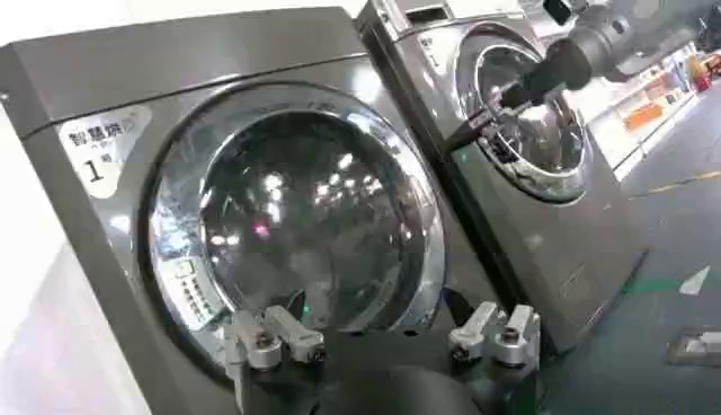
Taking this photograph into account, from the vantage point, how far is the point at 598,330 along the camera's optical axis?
824 millimetres

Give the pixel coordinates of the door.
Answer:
(299, 215)

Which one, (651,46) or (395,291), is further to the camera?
(395,291)

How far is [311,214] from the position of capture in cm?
70.4

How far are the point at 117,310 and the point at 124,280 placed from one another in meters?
0.04

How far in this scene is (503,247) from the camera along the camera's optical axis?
80.6cm

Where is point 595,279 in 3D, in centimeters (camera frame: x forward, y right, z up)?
(90.2, 57.1, -16.3)

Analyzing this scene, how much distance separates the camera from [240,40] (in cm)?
71.0

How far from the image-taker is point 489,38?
1.13m

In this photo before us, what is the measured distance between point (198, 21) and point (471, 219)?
67.1 cm

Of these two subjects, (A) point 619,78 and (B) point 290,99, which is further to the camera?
(B) point 290,99

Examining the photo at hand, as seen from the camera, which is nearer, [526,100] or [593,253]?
[526,100]

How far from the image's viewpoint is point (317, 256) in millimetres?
690

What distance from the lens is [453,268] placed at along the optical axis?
0.76 meters

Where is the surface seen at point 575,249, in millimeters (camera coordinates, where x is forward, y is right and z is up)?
(911, 526, -92)

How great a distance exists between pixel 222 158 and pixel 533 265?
673 mm

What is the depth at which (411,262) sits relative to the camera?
0.72m

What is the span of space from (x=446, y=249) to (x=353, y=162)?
0.25 m
